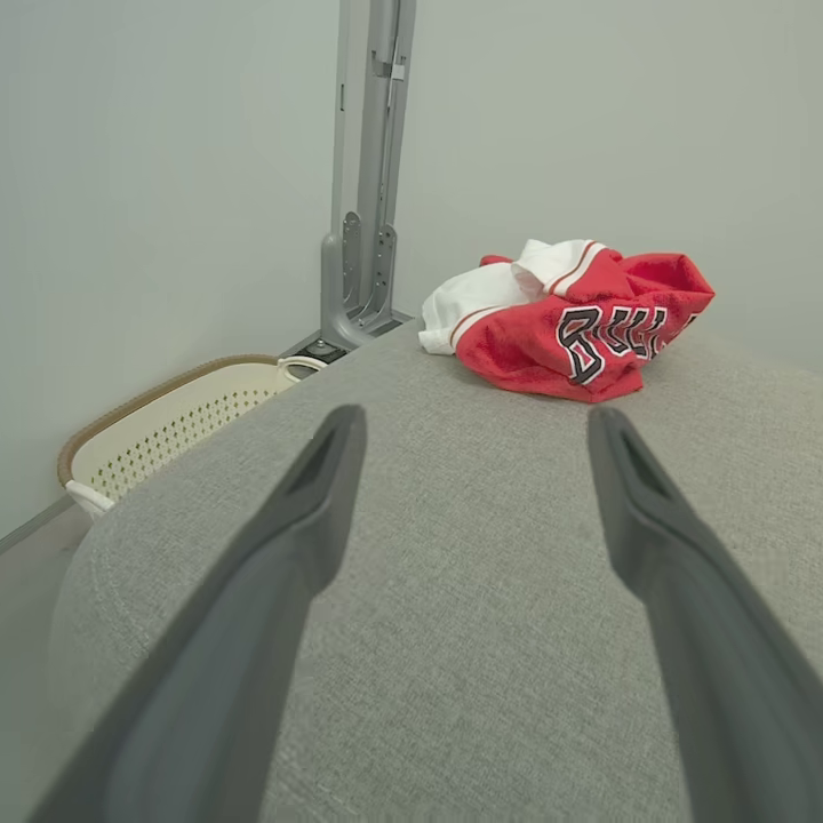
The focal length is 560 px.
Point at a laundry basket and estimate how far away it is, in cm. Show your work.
Pixel: (175, 424)
Edges: (64, 489), (267, 355)
Size in the image = √((267 - 64)² + (489 - 355)²) = 243 px
Physical size ≈ 27.2 cm
Depth = focal length × physical size / size in the image = 560 × 27.2 / 243 = 62.7 cm
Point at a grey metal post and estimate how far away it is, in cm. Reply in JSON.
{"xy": [370, 173], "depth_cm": 83.5}
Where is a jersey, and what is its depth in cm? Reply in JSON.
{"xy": [578, 327], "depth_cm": 34.2}
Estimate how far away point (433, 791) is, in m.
0.180
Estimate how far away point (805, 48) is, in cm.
58.2
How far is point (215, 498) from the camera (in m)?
0.260
